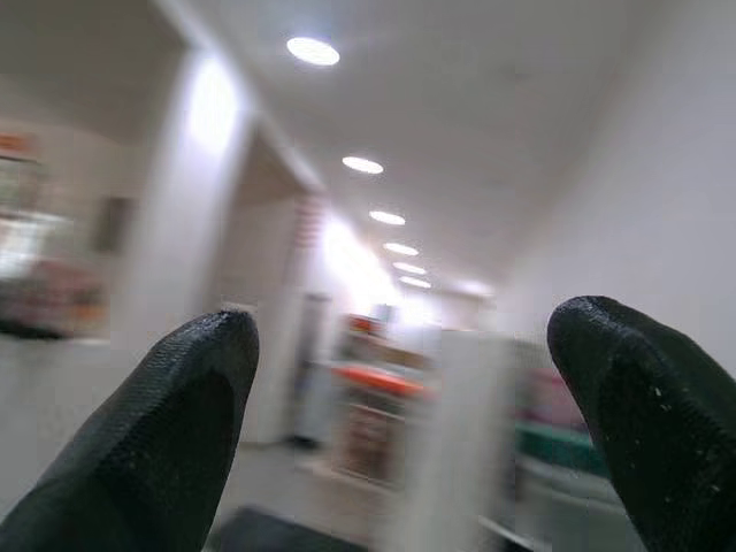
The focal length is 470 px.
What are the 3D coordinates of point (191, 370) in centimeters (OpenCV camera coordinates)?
(-2.7, 1.5, 7.0)

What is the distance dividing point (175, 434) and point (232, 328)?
0.02 m

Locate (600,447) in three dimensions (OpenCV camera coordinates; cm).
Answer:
(4.0, 3.1, 8.2)

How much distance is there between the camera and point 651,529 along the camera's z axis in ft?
0.23

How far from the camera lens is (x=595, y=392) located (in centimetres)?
8.1

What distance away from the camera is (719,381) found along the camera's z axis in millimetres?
64

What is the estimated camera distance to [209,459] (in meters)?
0.07

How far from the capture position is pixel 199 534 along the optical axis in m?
0.07

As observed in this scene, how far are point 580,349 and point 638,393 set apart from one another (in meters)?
0.02

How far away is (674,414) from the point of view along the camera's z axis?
0.206 ft

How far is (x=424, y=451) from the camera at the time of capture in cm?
80.4

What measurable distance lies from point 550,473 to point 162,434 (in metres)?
0.94

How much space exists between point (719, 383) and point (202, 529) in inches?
3.11

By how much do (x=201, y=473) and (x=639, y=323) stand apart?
74mm

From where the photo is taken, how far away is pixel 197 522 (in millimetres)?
72

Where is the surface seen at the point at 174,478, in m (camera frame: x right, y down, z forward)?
(-0.028, 0.029, 0.065)

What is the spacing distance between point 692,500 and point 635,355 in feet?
0.07

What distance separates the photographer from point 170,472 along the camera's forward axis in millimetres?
64
